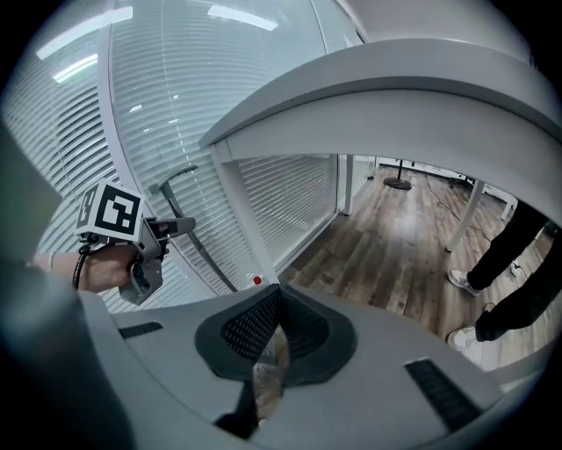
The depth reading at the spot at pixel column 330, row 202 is 0.958 meters.
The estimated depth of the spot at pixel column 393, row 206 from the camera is 1.030 meters.
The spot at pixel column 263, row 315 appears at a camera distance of 0.080 meters.
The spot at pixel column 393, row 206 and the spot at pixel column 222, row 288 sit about 1.468 meters from each other.
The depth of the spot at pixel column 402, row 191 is 1.205 meters.
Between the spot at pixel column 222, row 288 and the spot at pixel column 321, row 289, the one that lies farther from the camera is the spot at pixel column 321, row 289.
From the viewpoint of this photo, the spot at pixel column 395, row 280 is 0.543 meters away.
